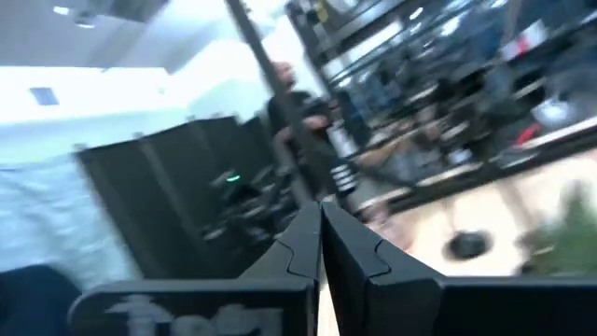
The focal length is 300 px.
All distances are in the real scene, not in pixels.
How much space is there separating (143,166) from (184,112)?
5.574 feet

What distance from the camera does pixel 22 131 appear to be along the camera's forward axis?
2514 millimetres

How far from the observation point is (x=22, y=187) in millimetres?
1890

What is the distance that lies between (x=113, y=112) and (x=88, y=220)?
1.60 m

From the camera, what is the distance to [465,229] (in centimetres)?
53.9

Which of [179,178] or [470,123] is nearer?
[470,123]

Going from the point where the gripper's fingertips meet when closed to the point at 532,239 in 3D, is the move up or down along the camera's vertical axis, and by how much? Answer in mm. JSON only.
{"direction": "down", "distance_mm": 49}

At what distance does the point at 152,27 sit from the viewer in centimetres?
333.7

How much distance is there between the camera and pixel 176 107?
389.7 centimetres

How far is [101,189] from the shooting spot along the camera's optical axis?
210.7 centimetres

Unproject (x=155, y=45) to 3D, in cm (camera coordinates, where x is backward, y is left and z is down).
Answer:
(-353.7, 166.2, -142.7)

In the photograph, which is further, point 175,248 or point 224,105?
point 224,105

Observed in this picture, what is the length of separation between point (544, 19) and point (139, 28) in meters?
4.46

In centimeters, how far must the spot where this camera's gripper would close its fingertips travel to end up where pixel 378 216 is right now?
51.6

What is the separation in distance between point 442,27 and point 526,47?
944 millimetres

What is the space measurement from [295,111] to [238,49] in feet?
10.92

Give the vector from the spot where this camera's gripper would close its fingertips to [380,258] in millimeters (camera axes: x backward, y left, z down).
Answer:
(43, -8, 1)

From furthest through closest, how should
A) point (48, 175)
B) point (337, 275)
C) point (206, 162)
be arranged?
1. point (206, 162)
2. point (48, 175)
3. point (337, 275)

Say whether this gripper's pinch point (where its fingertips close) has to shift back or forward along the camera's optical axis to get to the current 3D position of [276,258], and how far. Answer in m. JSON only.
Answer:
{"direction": "back", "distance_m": 0.043}

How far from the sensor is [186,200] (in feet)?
8.47

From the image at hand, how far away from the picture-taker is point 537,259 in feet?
0.91

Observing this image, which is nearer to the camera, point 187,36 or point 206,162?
point 206,162

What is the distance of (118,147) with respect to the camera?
92.63 inches

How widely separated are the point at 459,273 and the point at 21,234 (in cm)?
227.0

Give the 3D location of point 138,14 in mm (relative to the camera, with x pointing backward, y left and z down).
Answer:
(-3022, 1592, -1531)

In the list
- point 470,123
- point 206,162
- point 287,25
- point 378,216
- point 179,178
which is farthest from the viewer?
point 287,25

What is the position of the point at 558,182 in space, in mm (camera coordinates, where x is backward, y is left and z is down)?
(-529, -459, 27)
